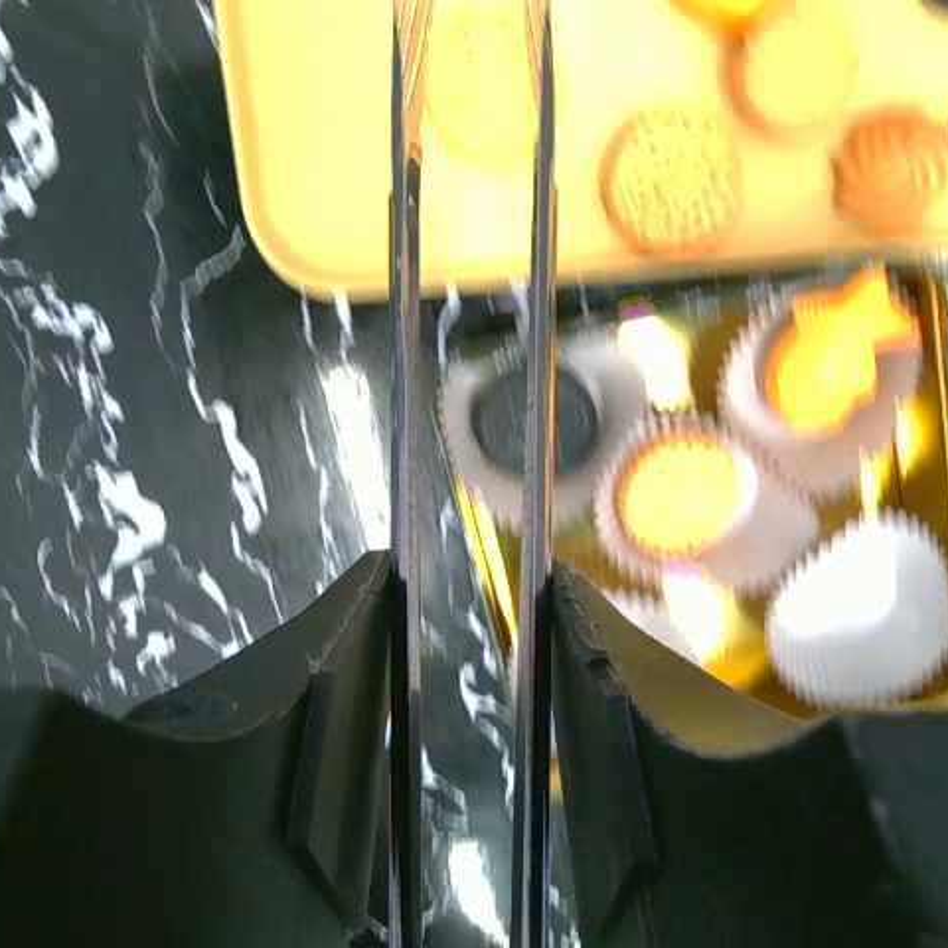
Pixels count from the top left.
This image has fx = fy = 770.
- If one sentence says the orange swirl near (889, 166) is not left of centre and another says the orange swirl near (889, 166) is not right of centre, which sentence is wrong, the first or the second? Return JSON.
- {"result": "the second"}
- To blur out the orange swirl near (889, 166) for privacy, which half of the image should I blur, right or left? Return JSON.
- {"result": "right"}
